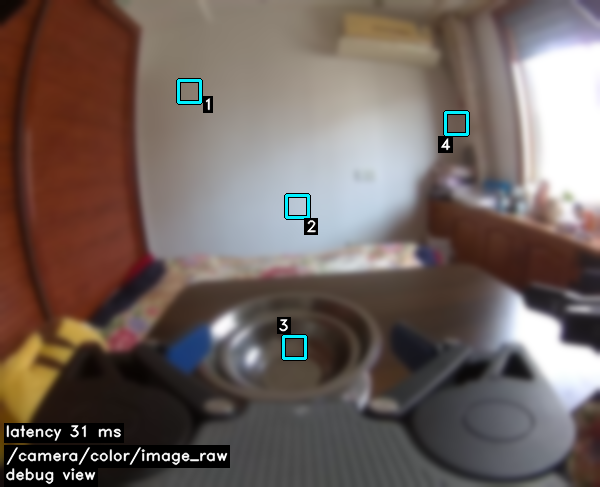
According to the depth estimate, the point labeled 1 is 1.8 m from the camera.
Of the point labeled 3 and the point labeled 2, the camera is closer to the point labeled 3.
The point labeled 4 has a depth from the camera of 2.0 m.
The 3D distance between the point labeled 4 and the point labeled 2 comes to 1.7 m.
